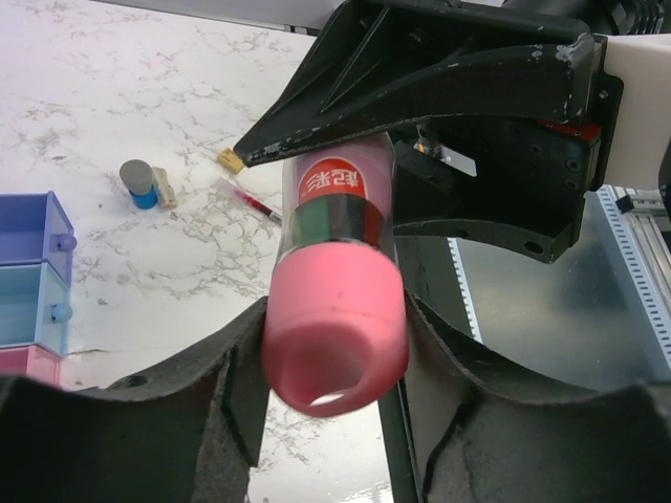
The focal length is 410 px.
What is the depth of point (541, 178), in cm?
16.0
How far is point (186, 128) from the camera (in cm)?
55.9
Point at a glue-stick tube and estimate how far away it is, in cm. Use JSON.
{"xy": [333, 335], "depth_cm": 10.7}
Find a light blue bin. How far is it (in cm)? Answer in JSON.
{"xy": [38, 320], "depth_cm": 35.1}
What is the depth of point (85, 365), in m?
0.41
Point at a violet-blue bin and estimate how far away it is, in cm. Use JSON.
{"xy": [36, 227], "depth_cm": 44.2}
